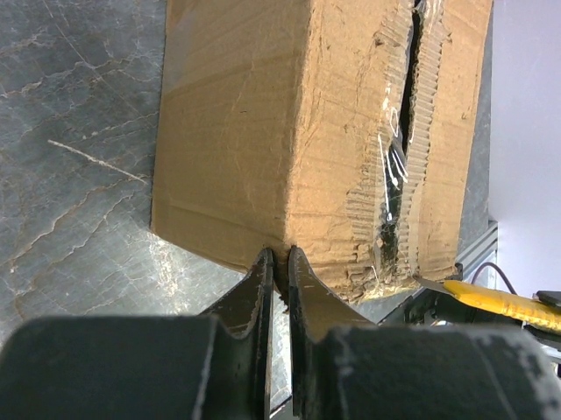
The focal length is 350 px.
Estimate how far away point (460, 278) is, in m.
0.692
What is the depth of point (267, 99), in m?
0.147
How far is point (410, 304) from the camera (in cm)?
55.9
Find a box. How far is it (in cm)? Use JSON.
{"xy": [318, 117], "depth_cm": 14.0}
